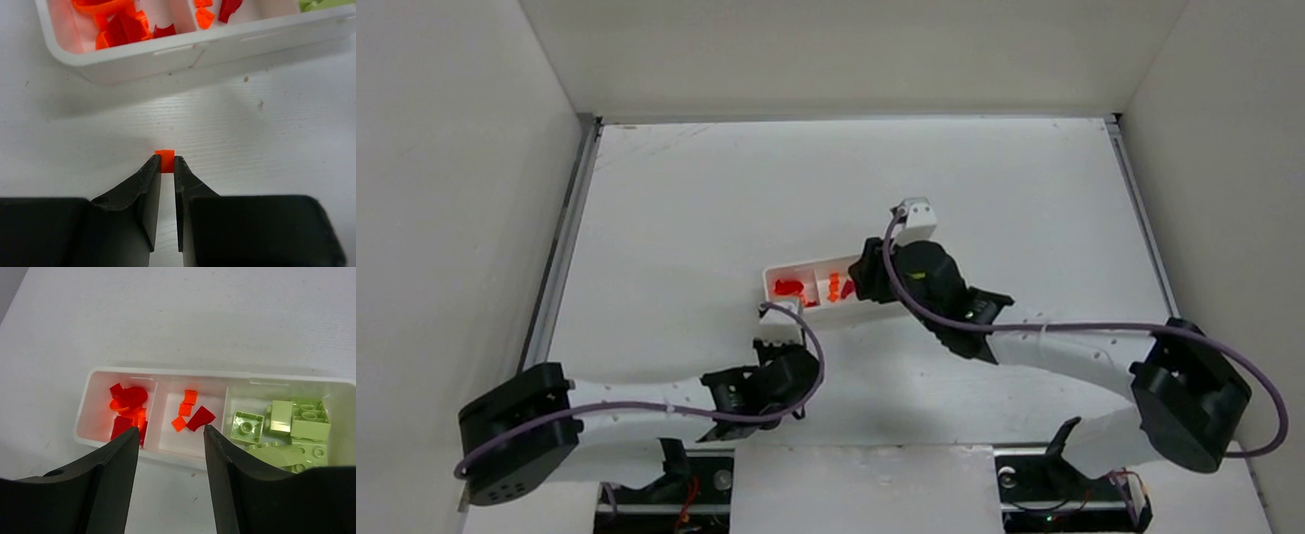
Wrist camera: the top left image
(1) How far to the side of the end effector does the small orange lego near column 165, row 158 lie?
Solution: Left 0.4 cm
